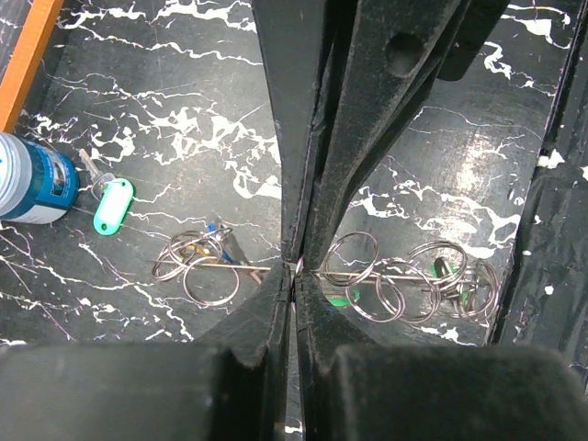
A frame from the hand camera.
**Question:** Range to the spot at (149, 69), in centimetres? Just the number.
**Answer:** 34.0

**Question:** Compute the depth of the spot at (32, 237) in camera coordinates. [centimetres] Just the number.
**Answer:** 33.9

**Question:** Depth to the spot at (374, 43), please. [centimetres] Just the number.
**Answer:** 8.4

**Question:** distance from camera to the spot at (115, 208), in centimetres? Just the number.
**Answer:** 32.7

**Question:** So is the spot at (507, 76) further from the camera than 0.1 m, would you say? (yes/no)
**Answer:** Yes.

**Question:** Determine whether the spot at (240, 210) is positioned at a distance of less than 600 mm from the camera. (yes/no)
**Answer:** Yes.

